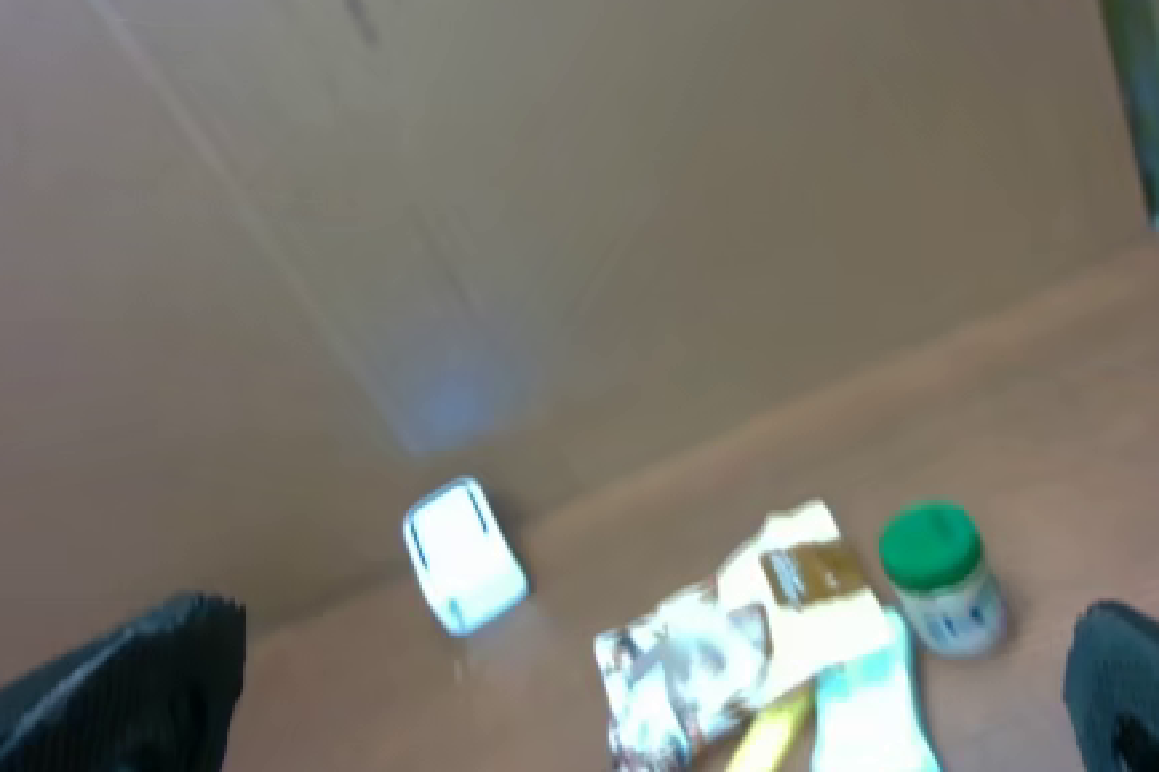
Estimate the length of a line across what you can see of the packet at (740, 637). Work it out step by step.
Real size ≈ 21.9 cm
Edges: (610, 721), (859, 561)
Apparent size = √((859 - 610)² + (721 - 561)²) = 296 px
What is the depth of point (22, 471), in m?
0.929
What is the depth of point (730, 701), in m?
0.583
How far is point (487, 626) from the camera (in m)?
0.837
